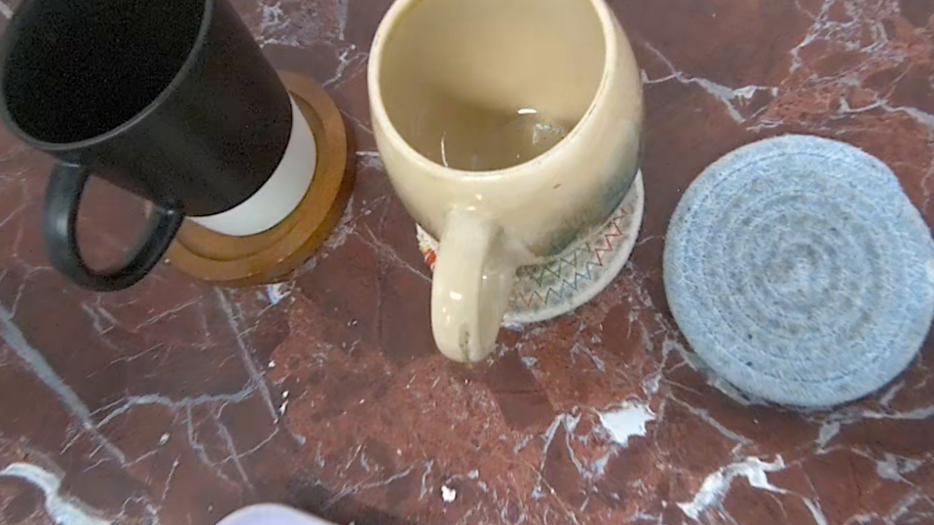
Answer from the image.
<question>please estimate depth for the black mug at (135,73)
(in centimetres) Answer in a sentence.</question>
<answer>The black mug at (135,73) appears at a camera distance of 29.5 cm.</answer>
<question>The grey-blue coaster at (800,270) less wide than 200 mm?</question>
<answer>Yes.</answer>
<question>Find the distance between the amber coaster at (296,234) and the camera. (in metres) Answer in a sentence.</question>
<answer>The range from the camera to the amber coaster at (296,234) is 0.312 m.</answer>
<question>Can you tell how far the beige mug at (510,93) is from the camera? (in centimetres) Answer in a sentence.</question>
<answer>In camera coordinates, the beige mug at (510,93) has a depth of 29.0 cm.</answer>
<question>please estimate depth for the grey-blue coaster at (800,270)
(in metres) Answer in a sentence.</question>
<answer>Measured from the camera, the grey-blue coaster at (800,270) is 0.268 m away.</answer>
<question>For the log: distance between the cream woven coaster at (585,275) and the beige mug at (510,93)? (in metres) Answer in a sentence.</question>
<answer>Going straight from the cream woven coaster at (585,275) to the beige mug at (510,93) covers 0.082 m.</answer>
